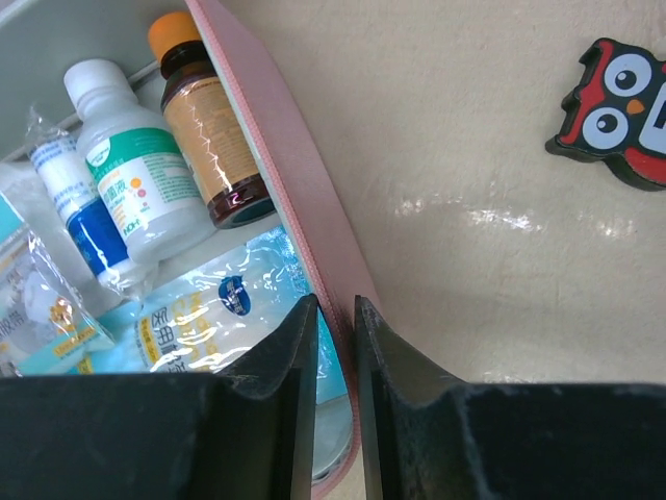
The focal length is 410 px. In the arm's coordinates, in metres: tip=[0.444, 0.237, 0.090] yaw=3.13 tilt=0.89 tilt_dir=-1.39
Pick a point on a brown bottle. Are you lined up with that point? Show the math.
Brown bottle: pixel (198, 109)
Where the gripper would land if lowered vertically: (367, 290)
Offset right in the picture ≈ -0.065 m
Offset up in the picture ≈ 0.080 m
Picture right, in the arm's axes = (cos(yaw), sin(yaw)) = (cos(3.13), sin(3.13)) = (-1.000, 0.012)
Picture up, in the arm's axes = (-sin(yaw), cos(yaw)) = (-0.012, -1.000)
Move = offset right × picture right + offset up × picture up = -0.065 × (-1.000, 0.012) + 0.080 × (-0.012, -1.000) = (0.064, -0.081) m
Target = tip + move = (0.444, 0.237) + (0.064, -0.081) = (0.508, 0.156) m
Length of the move = √(0.064² + (-0.081)²) = 0.103 m
Lined up (within 0.02 m)? 0.103 ≥ 0.02, so no
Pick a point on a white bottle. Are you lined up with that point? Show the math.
White bottle: pixel (147, 186)
Where the gripper would land if lowered vertically: (367, 290)
Offset right in the picture ≈ -0.092 m
Offset up in the picture ≈ 0.049 m
Picture right, in the arm's axes = (cos(yaw), sin(yaw)) = (cos(3.13), sin(3.13)) = (-1.000, 0.012)
Picture up, in the arm's axes = (-sin(yaw), cos(yaw)) = (-0.012, -1.000)
Move = offset right × picture right + offset up × picture up = -0.092 × (-1.000, 0.012) + 0.049 × (-0.012, -1.000) = (0.091, -0.050) m
Target = tip + move = (0.444, 0.237) + (0.091, -0.050) = (0.535, 0.187) m
Length of the move = √(0.091² + (-0.050)²) = 0.104 m
Lined up (within 0.02 m)? 0.104 ≥ 0.02, so no
